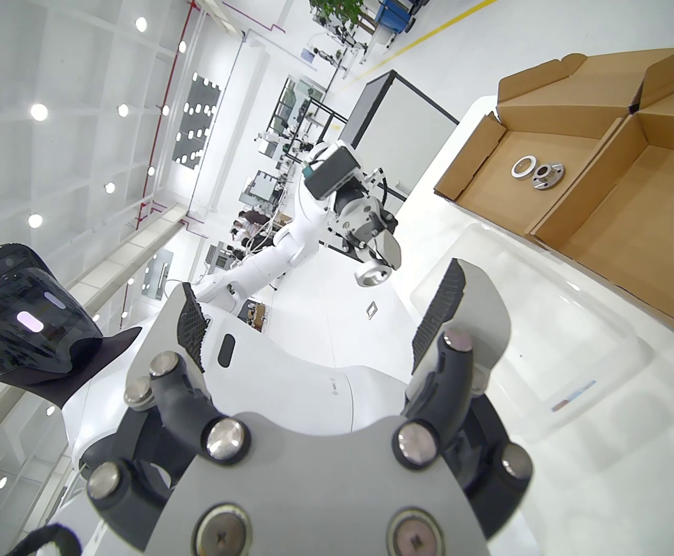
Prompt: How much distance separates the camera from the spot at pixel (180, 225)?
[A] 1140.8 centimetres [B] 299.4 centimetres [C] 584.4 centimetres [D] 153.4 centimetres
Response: [C] 584.4 centimetres

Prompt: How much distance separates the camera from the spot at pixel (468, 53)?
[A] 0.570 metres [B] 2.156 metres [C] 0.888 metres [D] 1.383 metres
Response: [B] 2.156 metres

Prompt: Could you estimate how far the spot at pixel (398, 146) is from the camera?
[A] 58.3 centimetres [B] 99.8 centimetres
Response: [B] 99.8 centimetres

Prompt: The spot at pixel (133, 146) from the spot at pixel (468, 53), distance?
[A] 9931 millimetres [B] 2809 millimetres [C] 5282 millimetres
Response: [C] 5282 millimetres

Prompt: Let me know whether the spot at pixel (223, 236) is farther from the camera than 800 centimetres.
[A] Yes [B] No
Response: [B] No

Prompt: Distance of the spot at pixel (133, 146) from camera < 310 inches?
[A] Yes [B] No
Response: [A] Yes

